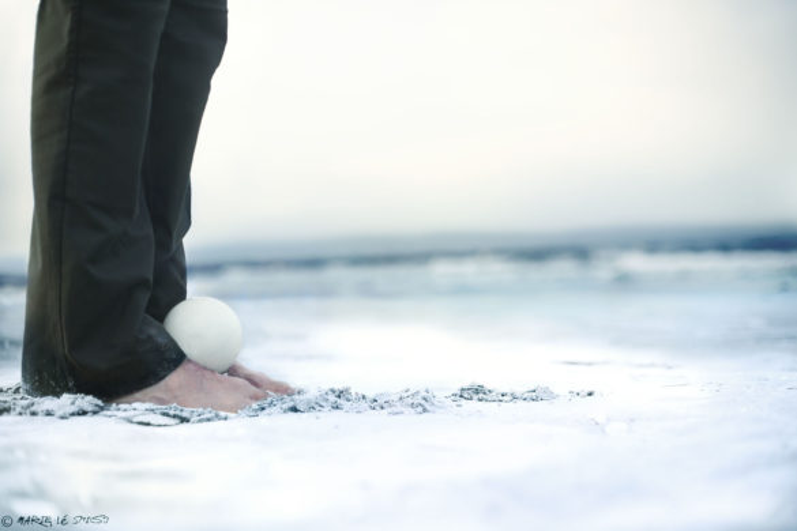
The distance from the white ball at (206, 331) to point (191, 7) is 0.33 m.
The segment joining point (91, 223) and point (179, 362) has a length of 0.17 m.
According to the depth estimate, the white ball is 1.26 m from the camera.
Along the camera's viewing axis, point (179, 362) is 1.23 m out.
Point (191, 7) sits 1.26 m from the camera.
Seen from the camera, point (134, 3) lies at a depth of 1.13 m.
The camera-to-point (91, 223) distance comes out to 1.14 m.
